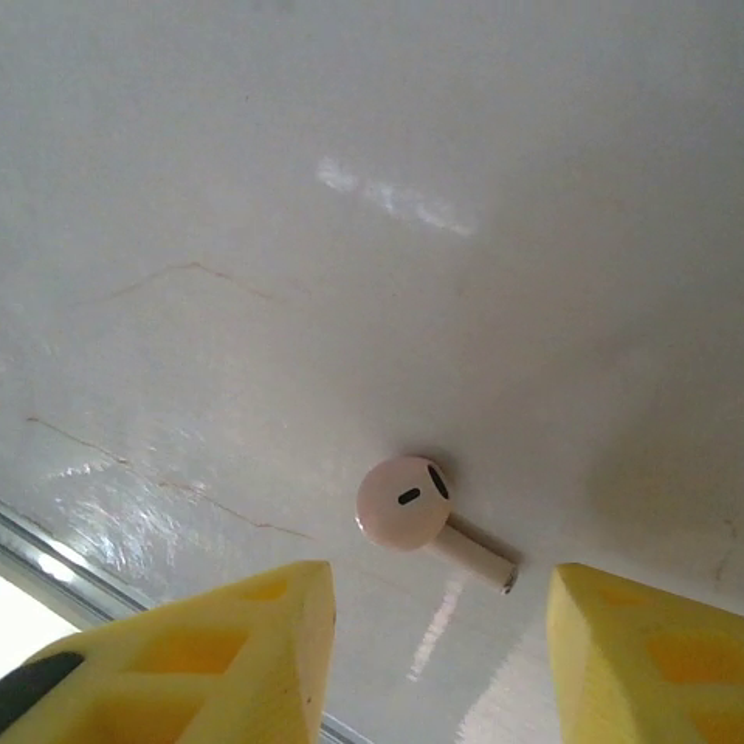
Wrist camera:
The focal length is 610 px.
The approach depth from the fingertips to the pale pinkish-white earbud at (402, 499) is about 1.3 cm.
You point straight at the pale pinkish-white earbud at (402, 499) after moving 0.7 cm to the left and 0.7 cm up.
